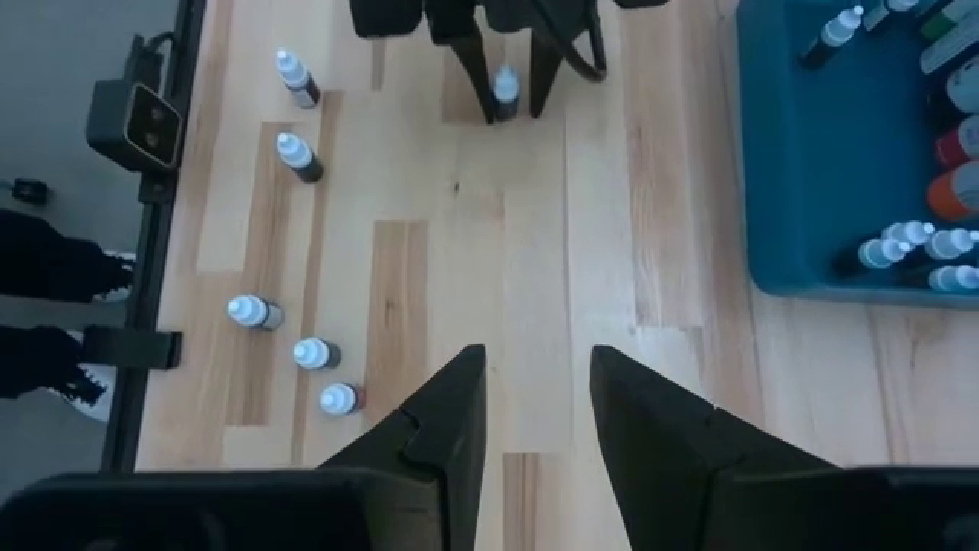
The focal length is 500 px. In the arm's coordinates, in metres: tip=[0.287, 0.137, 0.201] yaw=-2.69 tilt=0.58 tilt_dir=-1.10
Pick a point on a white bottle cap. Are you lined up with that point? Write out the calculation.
White bottle cap: at (311, 351)
Spot straight below the gripper: (510, 382)
Error right in the picture ≈ -0.118 m
Error up in the picture ≈ 0.016 m
Picture right, in the arm's axes = (cos(yaw), sin(yaw)) = (cos(-2.69), sin(-2.69)) = (-0.900, -0.436)
Picture up, in the arm's axes = (-sin(yaw), cos(yaw)) = (0.436, -0.900)
Move = error right × picture right + error up × picture up = -0.118 × (-0.900, -0.436) + 0.016 × (0.436, -0.900) = (0.113, 0.037) m
New position = tip + move = (0.287, 0.137) + (0.113, 0.037) = (0.400, 0.174) m
Length of the move = √(0.113² + 0.037²) = 0.119 m
Lined up (within 0.02 m)? 0.119 ≥ 0.02, so no
